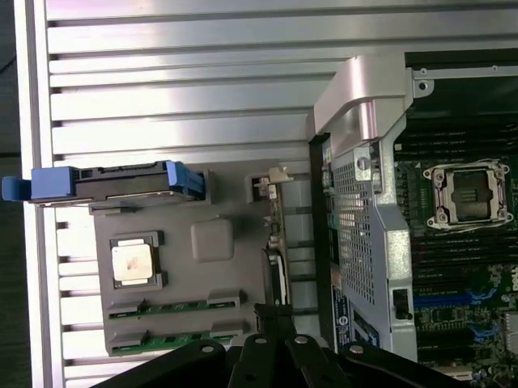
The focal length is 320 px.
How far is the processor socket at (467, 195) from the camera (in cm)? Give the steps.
True size ≈ 8.2 cm
Edge pixels: (435, 198), (504, 192)
Size in the image = √((504 - 435)² + (198 - 192)²) = 69 px
Depth = focal length × true size / size in the image = 320 × 8.2 / 69 = 38.0 cm
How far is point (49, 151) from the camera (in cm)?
37.1
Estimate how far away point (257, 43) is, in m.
0.383
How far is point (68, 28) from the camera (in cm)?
37.7
